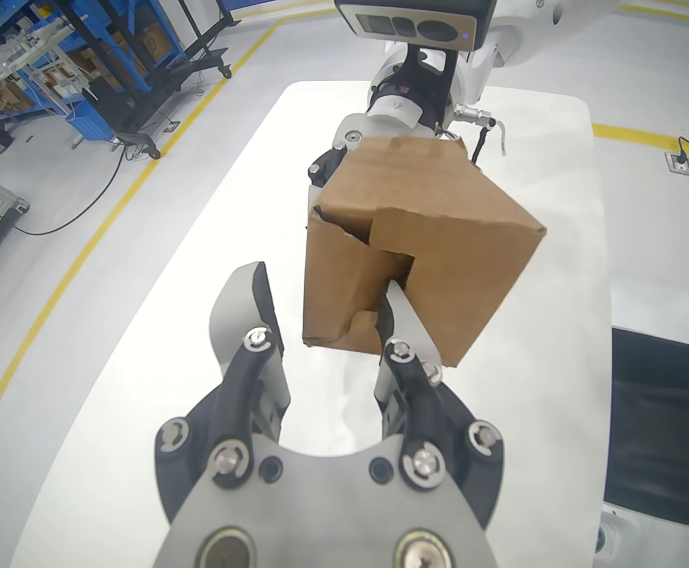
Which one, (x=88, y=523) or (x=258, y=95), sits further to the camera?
(x=258, y=95)

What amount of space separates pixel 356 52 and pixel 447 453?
7.941ft

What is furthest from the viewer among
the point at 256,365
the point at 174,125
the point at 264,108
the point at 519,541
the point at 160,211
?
the point at 174,125

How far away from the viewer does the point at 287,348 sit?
32.3 cm

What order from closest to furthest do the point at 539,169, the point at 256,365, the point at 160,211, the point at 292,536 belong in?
the point at 292,536, the point at 256,365, the point at 539,169, the point at 160,211

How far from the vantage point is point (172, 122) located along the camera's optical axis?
191.8cm

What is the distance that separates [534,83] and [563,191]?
5.159ft

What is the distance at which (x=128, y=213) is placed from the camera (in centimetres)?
156.3

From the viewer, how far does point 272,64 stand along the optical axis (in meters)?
1.962

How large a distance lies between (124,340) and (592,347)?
1.978 feet

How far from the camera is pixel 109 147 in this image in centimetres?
202.5

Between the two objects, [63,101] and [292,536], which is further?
[63,101]

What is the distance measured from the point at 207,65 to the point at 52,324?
214.9cm

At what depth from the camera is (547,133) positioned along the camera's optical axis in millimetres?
386

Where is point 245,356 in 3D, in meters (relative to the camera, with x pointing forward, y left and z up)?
(0.082, 0.027, -0.022)

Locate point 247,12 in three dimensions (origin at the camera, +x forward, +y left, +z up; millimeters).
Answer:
(2537, 875, 2940)

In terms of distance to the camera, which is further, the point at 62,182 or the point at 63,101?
the point at 63,101

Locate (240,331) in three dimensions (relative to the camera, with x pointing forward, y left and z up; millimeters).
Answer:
(94, 32, -16)

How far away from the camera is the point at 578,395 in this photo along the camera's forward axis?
9.66 inches

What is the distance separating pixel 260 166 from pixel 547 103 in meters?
0.519

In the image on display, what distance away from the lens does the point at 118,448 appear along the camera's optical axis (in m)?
0.307

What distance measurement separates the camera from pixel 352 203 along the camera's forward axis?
102 millimetres

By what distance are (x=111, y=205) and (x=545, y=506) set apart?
232.0 centimetres
